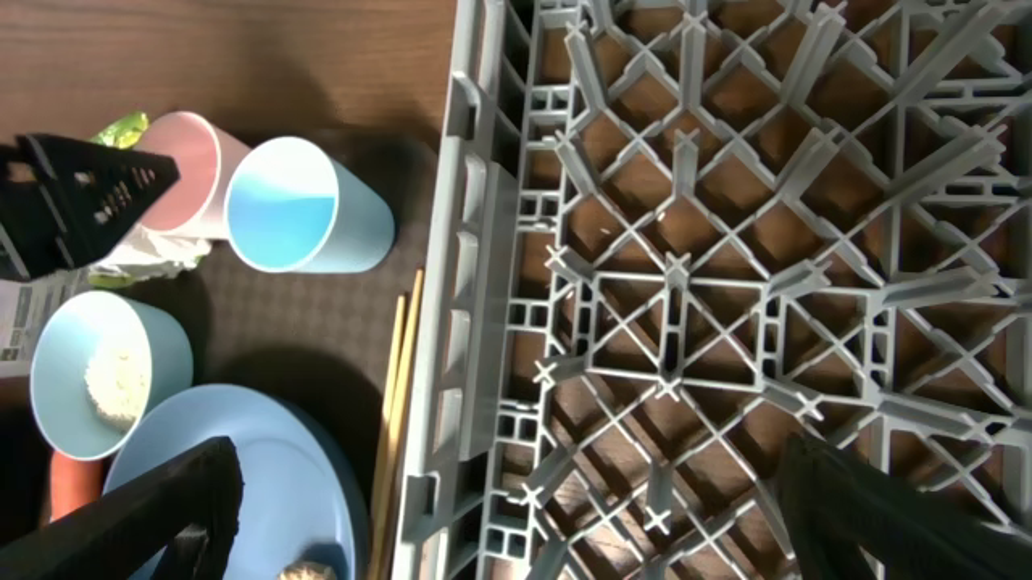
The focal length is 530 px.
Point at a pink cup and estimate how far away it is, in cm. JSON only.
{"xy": [184, 137], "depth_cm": 32.1}
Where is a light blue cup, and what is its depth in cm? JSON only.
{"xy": [310, 223], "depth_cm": 34.4}
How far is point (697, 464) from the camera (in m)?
0.29
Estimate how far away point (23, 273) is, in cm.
24.8
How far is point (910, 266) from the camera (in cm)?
26.5
